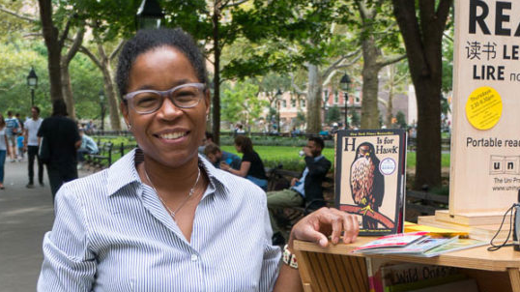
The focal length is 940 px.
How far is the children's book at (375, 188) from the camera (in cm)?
296.5
